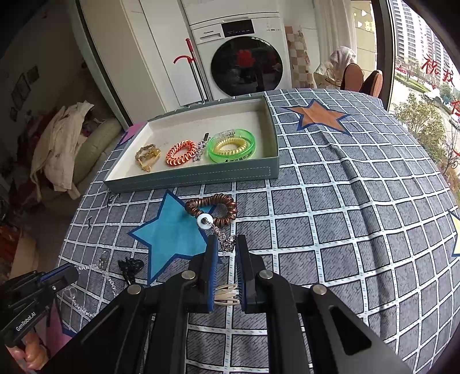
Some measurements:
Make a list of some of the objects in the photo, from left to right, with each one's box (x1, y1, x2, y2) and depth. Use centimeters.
grey shallow box: [104, 96, 279, 193]; 33.6 cm
black hair clip: [118, 257, 144, 285]; 17.1 cm
gold bracelet: [135, 144, 161, 172]; 31.1 cm
red striped coil bracelet: [166, 140, 197, 166]; 27.4 cm
brown beaded bracelet: [185, 194, 237, 228]; 19.5 cm
green bangle: [206, 129, 256, 163]; 27.8 cm
gold bracelet: [213, 137, 248, 156]; 26.7 cm
beige hair tie: [214, 284, 239, 306]; 14.5 cm

